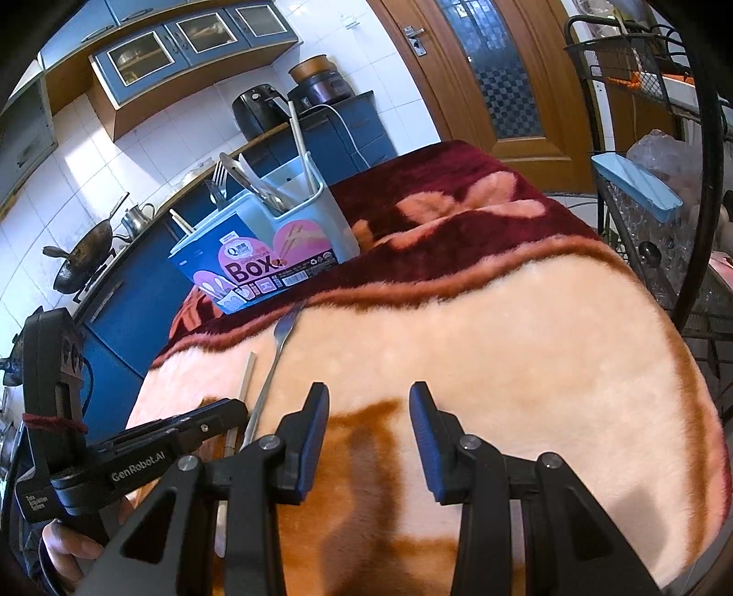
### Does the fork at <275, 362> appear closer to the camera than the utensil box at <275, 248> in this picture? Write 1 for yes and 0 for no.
1

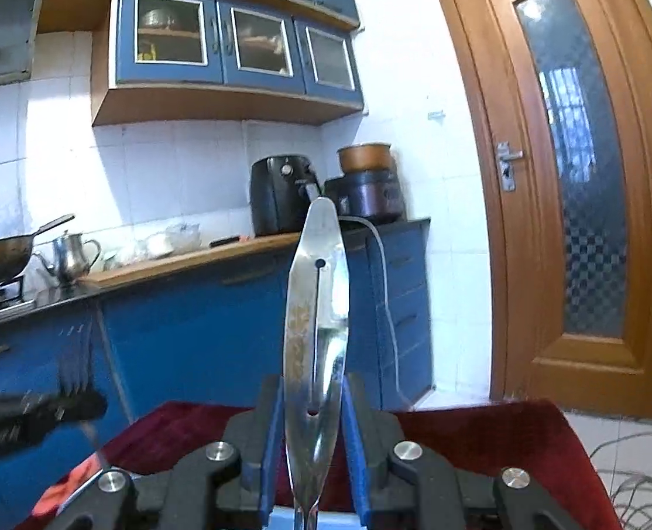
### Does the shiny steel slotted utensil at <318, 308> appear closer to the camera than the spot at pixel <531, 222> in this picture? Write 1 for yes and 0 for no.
1

